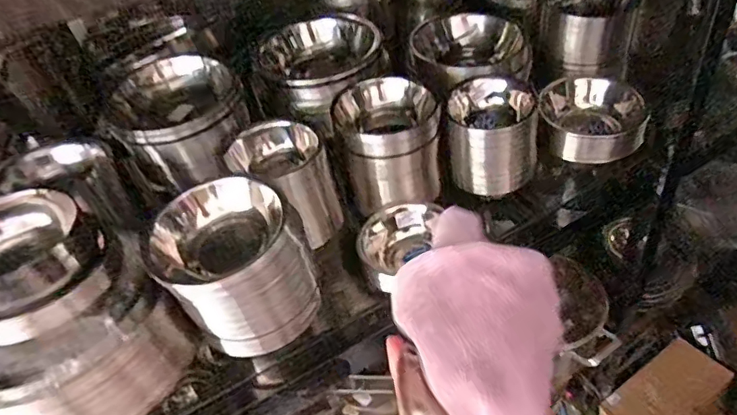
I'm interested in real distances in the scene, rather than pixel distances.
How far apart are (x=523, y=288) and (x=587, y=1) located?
67.3 cm

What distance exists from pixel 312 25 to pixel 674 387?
3.836ft

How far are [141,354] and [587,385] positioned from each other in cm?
122.2

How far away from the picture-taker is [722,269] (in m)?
1.17

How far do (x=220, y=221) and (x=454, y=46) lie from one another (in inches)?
18.27

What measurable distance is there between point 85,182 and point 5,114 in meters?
0.30

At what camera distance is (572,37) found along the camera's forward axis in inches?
30.34

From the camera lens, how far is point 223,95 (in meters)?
0.70

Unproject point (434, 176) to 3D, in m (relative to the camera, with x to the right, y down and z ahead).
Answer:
(0.091, -0.041, 0.695)

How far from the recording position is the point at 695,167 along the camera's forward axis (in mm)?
1107

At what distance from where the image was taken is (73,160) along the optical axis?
699 millimetres

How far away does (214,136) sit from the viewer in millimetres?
713

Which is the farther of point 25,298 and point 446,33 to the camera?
point 446,33

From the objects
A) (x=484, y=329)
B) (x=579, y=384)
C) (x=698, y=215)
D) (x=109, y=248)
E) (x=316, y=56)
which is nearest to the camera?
(x=484, y=329)

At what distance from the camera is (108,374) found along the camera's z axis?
1.827 feet

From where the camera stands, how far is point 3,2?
73.6 centimetres

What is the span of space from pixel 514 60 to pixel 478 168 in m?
0.20

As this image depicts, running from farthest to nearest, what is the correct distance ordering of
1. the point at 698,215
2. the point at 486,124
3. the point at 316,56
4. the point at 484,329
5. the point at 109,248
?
the point at 698,215 > the point at 316,56 > the point at 486,124 > the point at 109,248 > the point at 484,329

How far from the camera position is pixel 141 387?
1.971 ft

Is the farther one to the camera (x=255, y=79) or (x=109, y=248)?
(x=255, y=79)

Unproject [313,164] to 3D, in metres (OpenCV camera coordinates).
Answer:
(-0.060, -0.051, 0.641)

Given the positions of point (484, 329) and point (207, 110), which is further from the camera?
point (207, 110)

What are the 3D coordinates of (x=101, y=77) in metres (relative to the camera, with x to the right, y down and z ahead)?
(-0.426, -0.212, 0.949)
